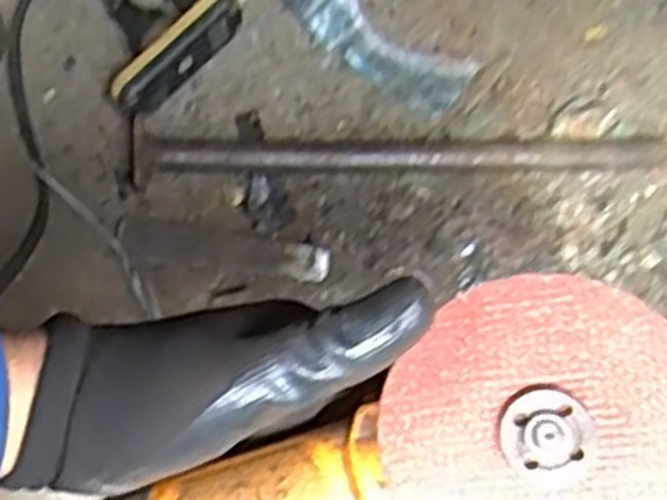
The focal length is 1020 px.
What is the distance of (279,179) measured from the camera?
0.730 meters

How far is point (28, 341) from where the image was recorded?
334mm

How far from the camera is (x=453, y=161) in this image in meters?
0.722

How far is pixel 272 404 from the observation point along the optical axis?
323 mm

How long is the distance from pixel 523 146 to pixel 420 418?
0.435 metres

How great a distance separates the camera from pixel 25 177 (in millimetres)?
713

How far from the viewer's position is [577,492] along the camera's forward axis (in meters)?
0.320

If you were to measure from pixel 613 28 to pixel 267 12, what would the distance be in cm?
25.4

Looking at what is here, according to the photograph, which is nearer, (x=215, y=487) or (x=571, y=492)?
(x=571, y=492)

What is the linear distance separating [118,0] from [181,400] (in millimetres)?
484

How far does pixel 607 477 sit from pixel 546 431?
2.3 cm

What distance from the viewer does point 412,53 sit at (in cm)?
75.4

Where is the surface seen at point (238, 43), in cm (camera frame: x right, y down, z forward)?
(-7.0, -15.1, 75.6)

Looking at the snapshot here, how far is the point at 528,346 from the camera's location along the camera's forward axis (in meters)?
0.335

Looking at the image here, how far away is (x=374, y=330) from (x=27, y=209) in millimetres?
453

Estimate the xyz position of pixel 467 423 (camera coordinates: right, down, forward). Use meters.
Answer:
(0.043, 0.056, 0.330)

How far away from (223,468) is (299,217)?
374 millimetres

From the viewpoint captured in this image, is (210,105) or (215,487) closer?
(215,487)

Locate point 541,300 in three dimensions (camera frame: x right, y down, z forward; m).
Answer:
(0.067, 0.017, 0.338)

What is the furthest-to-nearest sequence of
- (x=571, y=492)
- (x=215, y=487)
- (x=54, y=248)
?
(x=54, y=248) → (x=215, y=487) → (x=571, y=492)

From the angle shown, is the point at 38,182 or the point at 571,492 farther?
the point at 38,182

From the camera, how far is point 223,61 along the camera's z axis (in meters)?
0.755

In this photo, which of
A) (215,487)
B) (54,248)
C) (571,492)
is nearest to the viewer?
(571,492)
